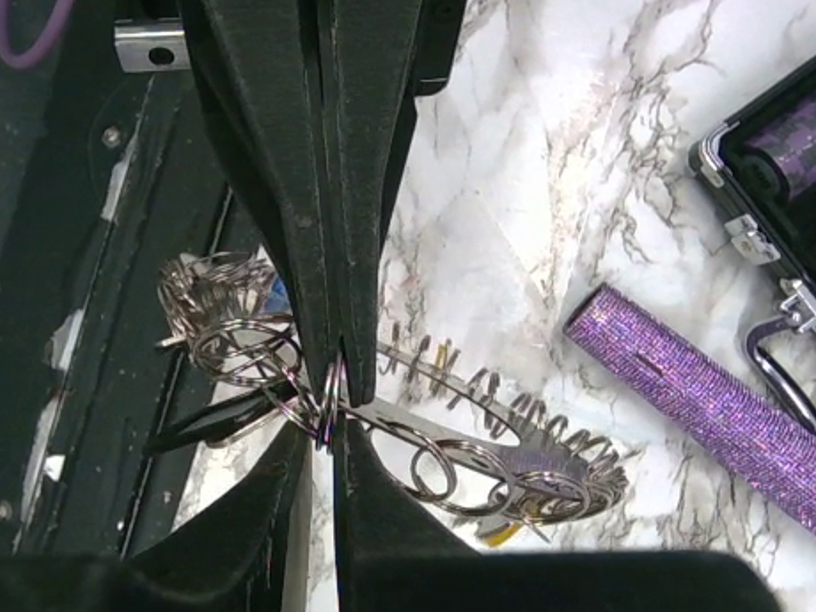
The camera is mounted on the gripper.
1. teleop check: sideways distance from claw to the purple glittery tube at column 751, row 435 (centimetres)? No need to be exact.
21 to the right
2. What's the forward offset of the purple glittery tube at column 751, row 435 from the fingertips along the tool axis (centimetres)? No need to be exact. Just the number.
11
